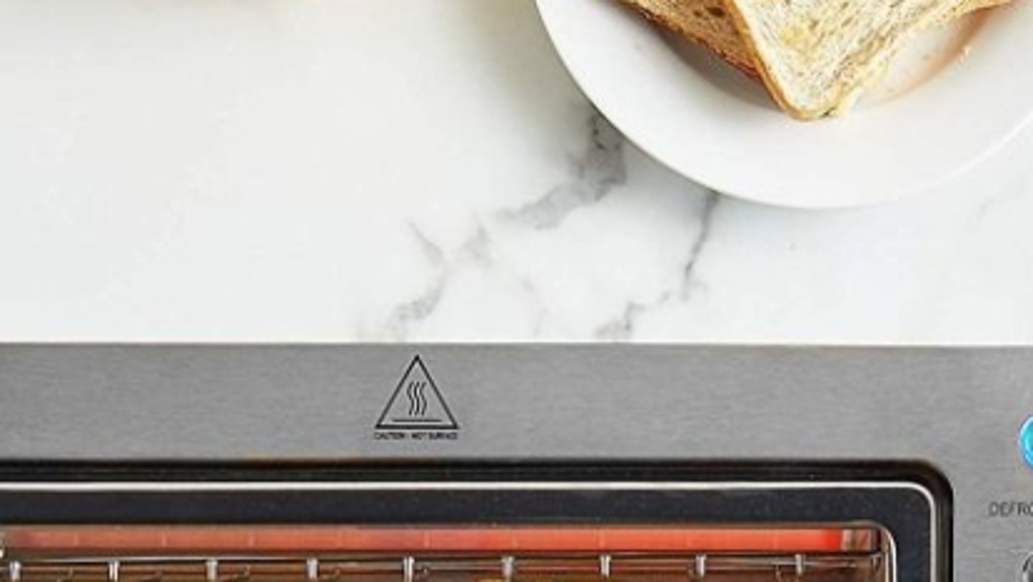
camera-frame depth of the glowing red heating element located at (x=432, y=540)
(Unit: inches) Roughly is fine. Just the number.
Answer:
33
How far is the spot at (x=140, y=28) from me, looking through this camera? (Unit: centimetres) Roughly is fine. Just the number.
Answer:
104
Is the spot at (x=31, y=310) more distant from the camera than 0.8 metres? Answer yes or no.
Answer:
yes
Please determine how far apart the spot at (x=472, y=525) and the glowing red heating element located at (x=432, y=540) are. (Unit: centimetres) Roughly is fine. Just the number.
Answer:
1
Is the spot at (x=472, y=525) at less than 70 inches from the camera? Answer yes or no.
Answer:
yes
